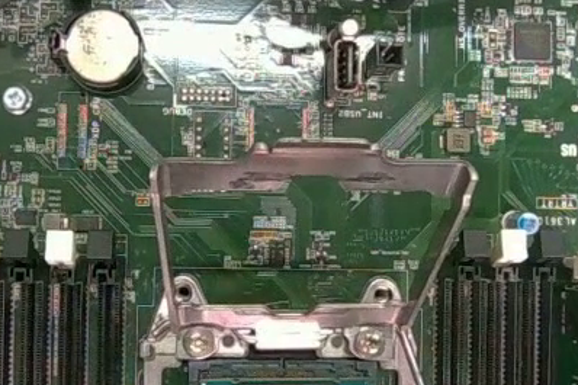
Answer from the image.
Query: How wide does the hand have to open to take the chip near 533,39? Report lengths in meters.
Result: 0.012 m.
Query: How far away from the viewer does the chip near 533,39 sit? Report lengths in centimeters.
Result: 16.6 cm.
